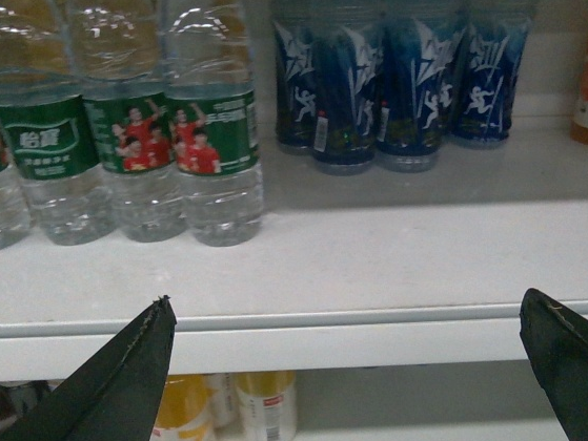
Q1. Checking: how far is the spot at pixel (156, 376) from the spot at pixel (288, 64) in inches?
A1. 16.5

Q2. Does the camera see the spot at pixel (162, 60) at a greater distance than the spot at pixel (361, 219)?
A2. No

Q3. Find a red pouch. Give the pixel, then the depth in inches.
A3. No red pouch in this image

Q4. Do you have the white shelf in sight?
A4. Yes

